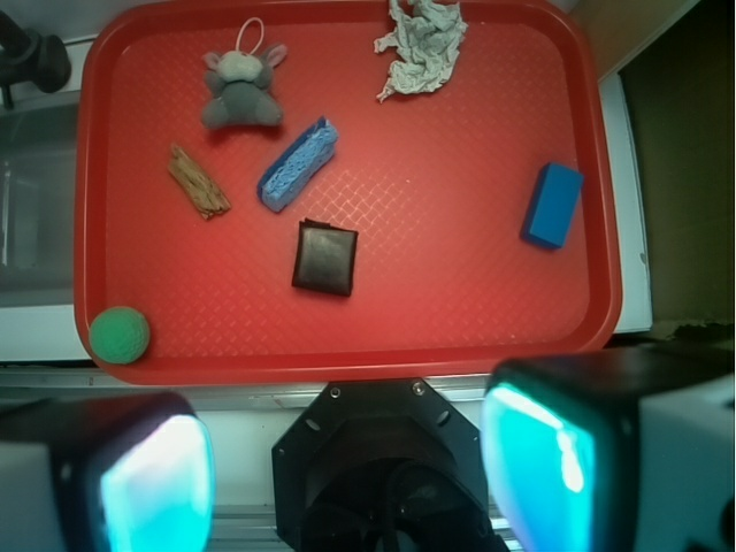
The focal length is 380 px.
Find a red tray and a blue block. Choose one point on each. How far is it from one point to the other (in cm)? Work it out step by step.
Red tray: pixel (430, 175), depth: about 29.2 cm
Blue block: pixel (556, 196), depth: about 28.0 cm
Offset across the image: about 9.5 cm
Depth offset = 29.2 - 28.0 = 1.2 cm
Straight-line distance = sqrt(offset across the image^2 + depth offset^2) = sqrt(9.5^2 + 1.2^2) = 9.6 cm
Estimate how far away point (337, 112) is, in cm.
29.3
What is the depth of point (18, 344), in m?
0.279
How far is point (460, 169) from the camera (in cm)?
29.3
